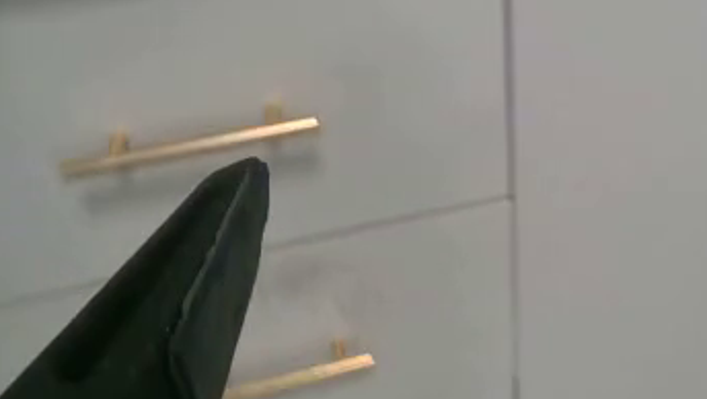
The actual distance between the spot at <296, 186> and the spot at <356, 319> is close to 15 cm.
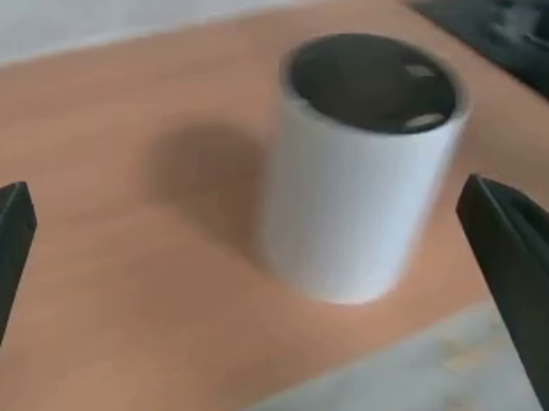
The actual distance between the spot at <360, 334> and the spot at <251, 216> is close to 17 cm.
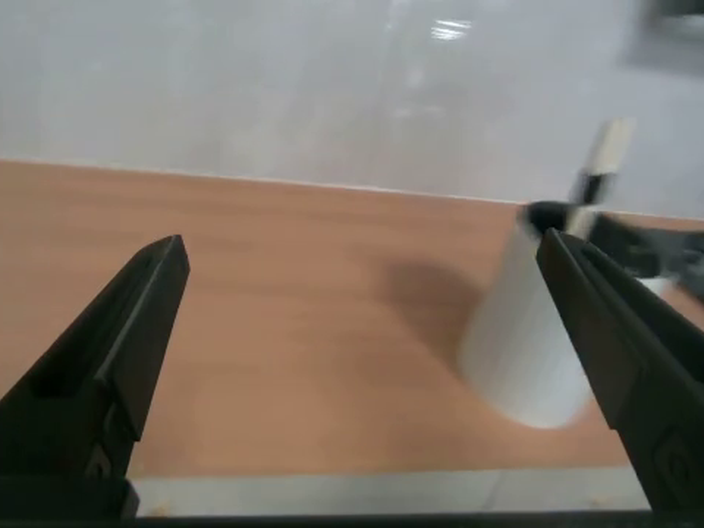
The actual distance between the spot at <8, 131> and the spot at <377, 210> is close to 65 cm.
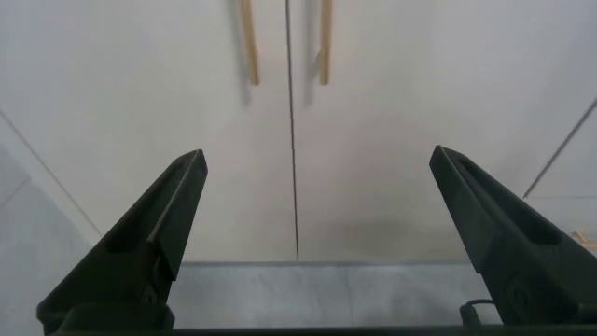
The actual distance between the spot at <207, 132> and the spot at <536, 58> is close to 44 cm.
